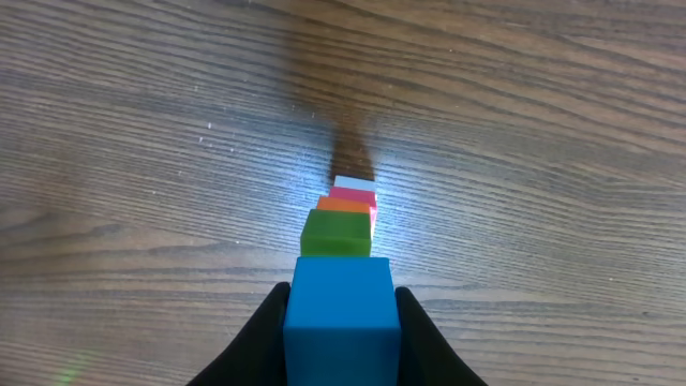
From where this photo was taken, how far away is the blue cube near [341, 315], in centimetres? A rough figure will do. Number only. 8
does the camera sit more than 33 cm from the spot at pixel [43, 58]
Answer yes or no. no
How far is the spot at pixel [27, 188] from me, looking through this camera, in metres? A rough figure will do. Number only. 0.23
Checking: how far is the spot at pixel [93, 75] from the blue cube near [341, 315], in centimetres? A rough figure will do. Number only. 22
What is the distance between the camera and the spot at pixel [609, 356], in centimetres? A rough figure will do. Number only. 26
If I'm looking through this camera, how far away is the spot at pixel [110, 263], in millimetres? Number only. 252
